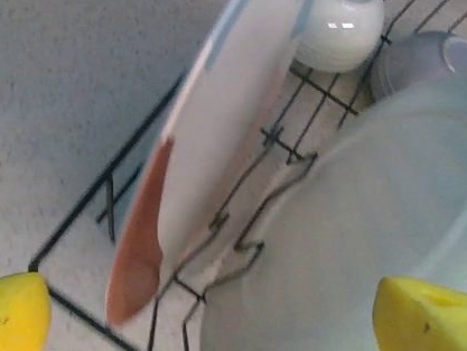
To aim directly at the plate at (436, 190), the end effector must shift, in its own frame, down.
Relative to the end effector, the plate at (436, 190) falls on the right.
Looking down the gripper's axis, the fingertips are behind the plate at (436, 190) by 120 mm.
